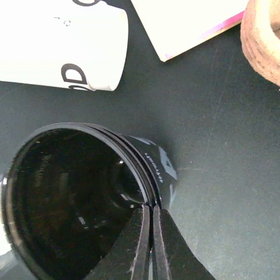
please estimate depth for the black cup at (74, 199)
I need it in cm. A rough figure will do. About 15cm.
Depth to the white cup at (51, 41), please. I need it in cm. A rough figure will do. The white cup at (51, 41) sits about 15cm away.
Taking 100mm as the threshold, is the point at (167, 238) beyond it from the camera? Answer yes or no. No
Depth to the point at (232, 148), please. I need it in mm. It's roughly 197mm from the lens.
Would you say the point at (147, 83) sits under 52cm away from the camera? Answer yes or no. Yes
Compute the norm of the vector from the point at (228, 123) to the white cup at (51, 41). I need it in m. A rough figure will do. 0.15m or so.
